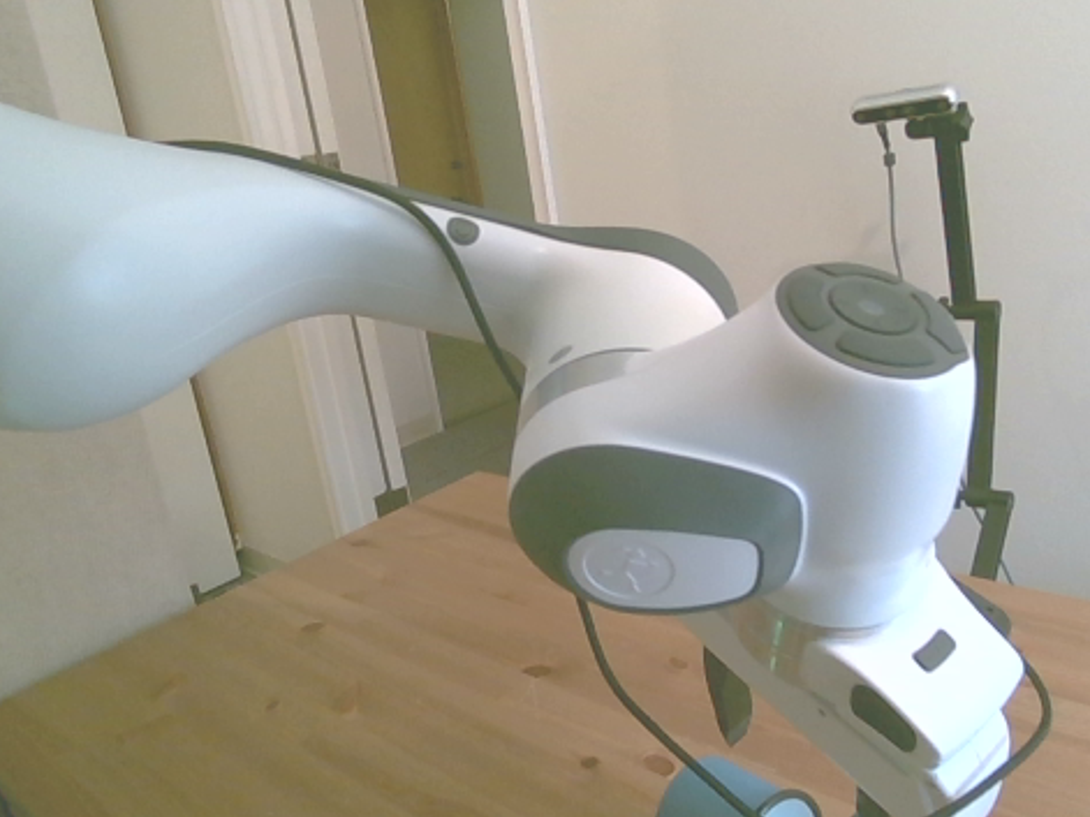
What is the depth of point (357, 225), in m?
0.376
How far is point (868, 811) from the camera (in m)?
0.456
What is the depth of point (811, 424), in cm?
30.9
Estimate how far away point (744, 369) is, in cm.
31.4
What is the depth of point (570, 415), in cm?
33.0
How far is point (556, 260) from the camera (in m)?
0.406
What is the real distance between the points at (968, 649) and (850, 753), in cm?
9.1
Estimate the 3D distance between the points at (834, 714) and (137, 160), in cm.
37.3
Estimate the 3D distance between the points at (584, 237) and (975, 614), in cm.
23.8
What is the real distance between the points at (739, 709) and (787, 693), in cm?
8.9
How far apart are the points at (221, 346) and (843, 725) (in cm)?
32.2
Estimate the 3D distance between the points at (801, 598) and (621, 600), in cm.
7.7
